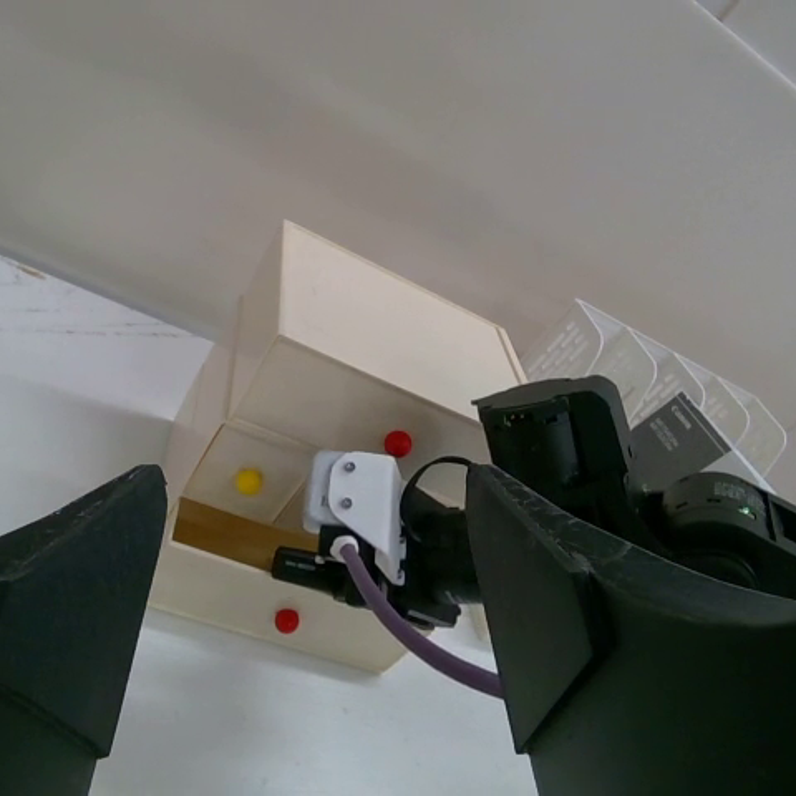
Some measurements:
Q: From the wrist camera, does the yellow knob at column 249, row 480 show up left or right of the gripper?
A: left
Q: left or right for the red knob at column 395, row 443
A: right
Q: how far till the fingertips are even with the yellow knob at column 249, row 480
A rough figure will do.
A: 17 centimeters
